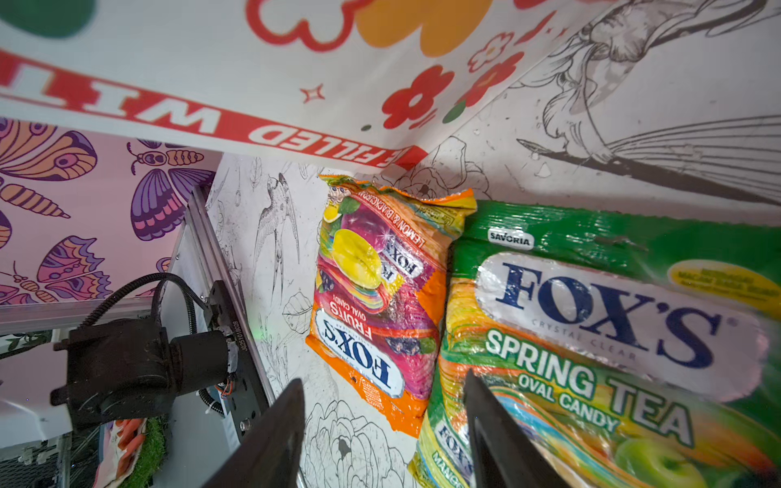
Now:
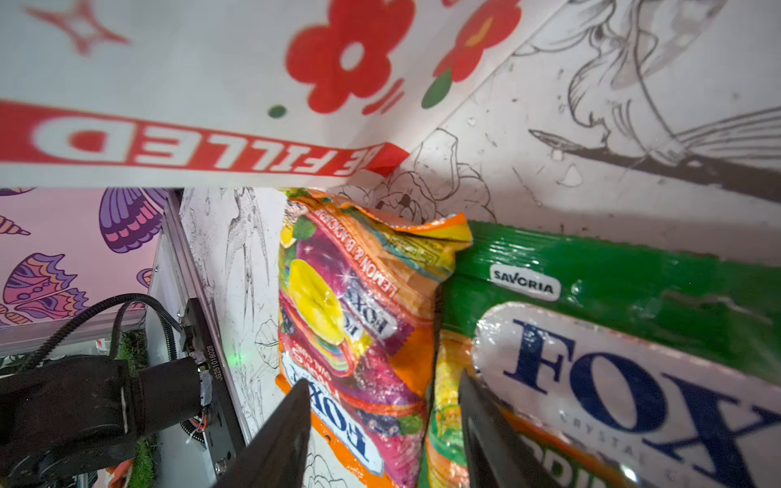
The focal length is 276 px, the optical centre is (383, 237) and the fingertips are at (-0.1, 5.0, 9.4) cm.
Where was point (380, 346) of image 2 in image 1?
[410, 283]
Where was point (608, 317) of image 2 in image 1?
[561, 256]
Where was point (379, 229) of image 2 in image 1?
[411, 202]
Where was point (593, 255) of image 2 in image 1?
[554, 217]
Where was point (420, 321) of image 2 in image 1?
[439, 265]
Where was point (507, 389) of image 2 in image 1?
[498, 309]
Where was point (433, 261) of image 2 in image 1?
[450, 222]
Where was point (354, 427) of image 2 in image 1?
[380, 360]
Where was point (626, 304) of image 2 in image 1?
[572, 247]
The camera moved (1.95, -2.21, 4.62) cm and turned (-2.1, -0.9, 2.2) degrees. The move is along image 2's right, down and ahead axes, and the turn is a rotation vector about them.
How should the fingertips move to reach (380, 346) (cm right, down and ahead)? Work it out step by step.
Match in image 1: (410, 283)
Lens distortion: small
With the camera's turn undone = (410, 283) rotated by (2.1, 0.9, -2.2) degrees = (416, 272)
Parallax in y = 272 - 346 = -74 px
Pixels from centre = 272 - 237 = 35 px
Depth = (focal length * move down - pixels from centre * move ahead) / parallax = (276 * (-2.21) - 35 * 4.62) / (-74) = (-609.96 - 161.7) / (-74) = -771.66 / (-74) = 10.4 cm
Right of the camera ~ -0.1 cm
Down from the camera ~ 3.8 cm
Offset = (right, down, depth) - fingertips = (-0.1, 3.8, 10.4) - (-0.1, 5.0, 9.4) = (0.0, -1.2, 1.0) cm
Between the fingers? maybe
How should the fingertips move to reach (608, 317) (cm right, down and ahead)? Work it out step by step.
Match in image 1: (561, 256)
Lens distortion: small
With the camera's turn undone = (561, 256) rotated by (2.1, 0.9, -2.2) degrees = (567, 239)
Parallax in y = 239 - 317 = -78 px
Pixels from centre = 239 - 237 = 2 px
Depth = (focal length * move down - pixels from centre * move ahead) / parallax = (276 * (-2.21) - 2 * 4.62) / (-78) = (-609.96 - 9.24) / (-78) = -619.2 / (-78) = 7.9 cm
Right of the camera = (x - centre x) * depth / focal length = (608 - 383) * 7.9 / 276 = 6.4 cm
Down from the camera = (y - centre y) * depth / focal length = (317 - 237) * 7.9 / 276 = 2.3 cm
Offset = (right, down, depth) - fingertips = (6.4, 2.3, 7.9) - (-0.1, 5.0, 9.4) = (6.5, -2.7, -1.5) cm
Between the fingers? no
